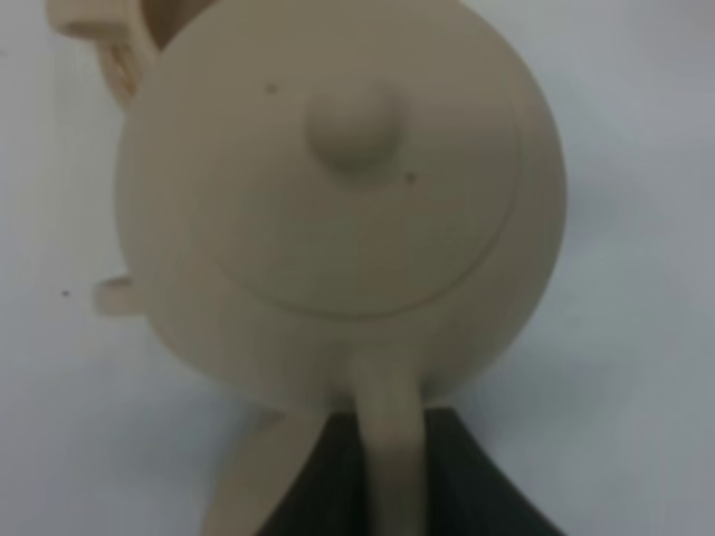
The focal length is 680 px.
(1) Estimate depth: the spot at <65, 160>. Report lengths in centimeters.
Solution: 20.0 cm.
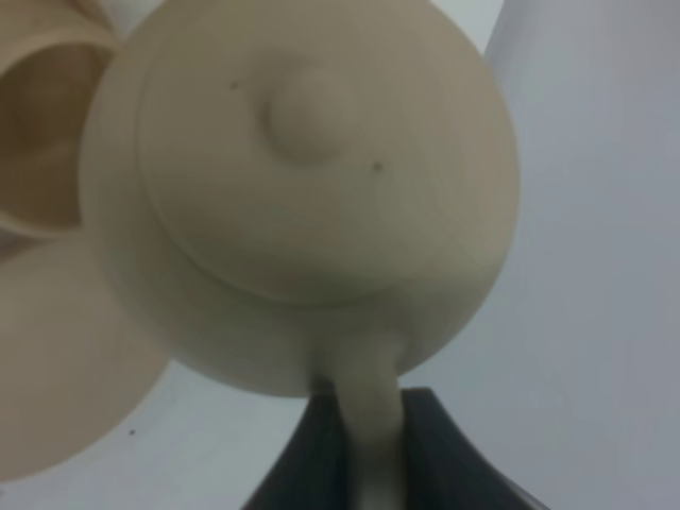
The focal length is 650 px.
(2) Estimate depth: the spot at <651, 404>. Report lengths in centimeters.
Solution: 45.2 cm.
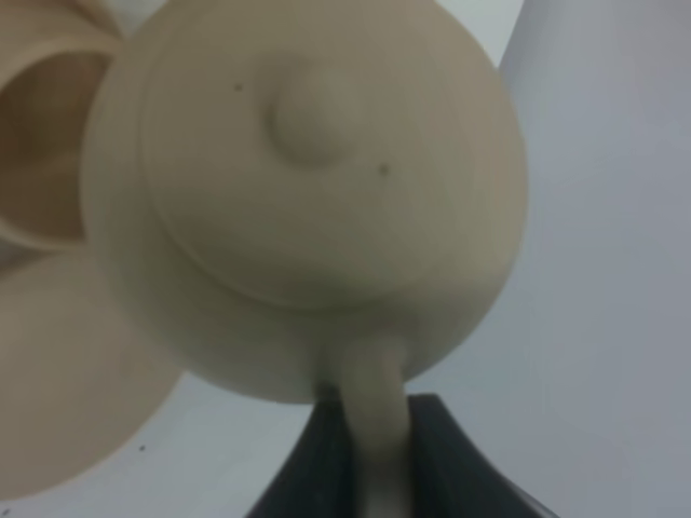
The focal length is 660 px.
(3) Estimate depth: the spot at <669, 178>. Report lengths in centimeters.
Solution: 41.6 cm.
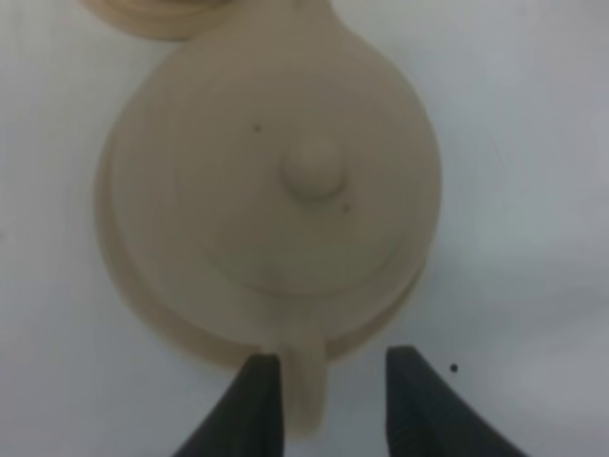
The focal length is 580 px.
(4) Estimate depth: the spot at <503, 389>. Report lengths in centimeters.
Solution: 22.6 cm.
